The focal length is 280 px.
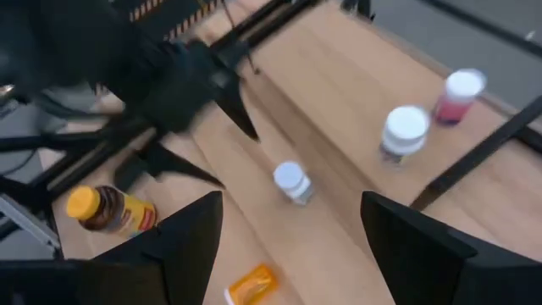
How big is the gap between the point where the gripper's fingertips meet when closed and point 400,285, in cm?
4.5

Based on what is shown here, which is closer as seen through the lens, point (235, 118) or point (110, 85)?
point (110, 85)

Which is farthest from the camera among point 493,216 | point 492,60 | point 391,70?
point 492,60

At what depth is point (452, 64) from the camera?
1.39 metres

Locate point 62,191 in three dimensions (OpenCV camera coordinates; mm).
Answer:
(-451, 82, 596)

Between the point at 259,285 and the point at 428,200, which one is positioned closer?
the point at 428,200

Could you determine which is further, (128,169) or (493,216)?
(493,216)

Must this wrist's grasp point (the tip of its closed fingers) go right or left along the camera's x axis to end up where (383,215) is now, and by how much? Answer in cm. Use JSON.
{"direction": "right", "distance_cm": 2.7}

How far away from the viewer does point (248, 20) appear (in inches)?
24.97

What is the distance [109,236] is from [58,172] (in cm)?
21.8

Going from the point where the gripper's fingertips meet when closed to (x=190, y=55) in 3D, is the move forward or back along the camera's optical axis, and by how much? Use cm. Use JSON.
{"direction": "forward", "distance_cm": 11.7}

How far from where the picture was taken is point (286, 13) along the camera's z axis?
0.61 metres

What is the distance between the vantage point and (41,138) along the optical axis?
49.1 cm

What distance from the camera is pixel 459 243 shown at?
0.06 metres

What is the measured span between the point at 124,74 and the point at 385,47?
42.1 cm

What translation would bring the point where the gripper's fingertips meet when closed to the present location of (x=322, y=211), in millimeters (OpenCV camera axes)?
(74, 71, 324)

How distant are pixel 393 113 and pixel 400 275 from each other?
27.3 centimetres

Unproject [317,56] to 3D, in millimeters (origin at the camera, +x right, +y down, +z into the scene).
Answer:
(90, -180, 505)

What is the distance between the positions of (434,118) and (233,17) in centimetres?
52.3

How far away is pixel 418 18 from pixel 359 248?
1656 millimetres

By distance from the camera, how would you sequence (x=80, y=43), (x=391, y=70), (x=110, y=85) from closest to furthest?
(x=80, y=43)
(x=110, y=85)
(x=391, y=70)

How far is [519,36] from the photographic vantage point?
1.35 m

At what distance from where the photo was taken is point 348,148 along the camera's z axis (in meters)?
0.42

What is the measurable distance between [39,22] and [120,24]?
6.8cm

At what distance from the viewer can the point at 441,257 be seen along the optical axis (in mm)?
64

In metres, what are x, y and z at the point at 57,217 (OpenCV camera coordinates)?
(-0.447, 0.133, 0.576)

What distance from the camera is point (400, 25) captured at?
1.58m
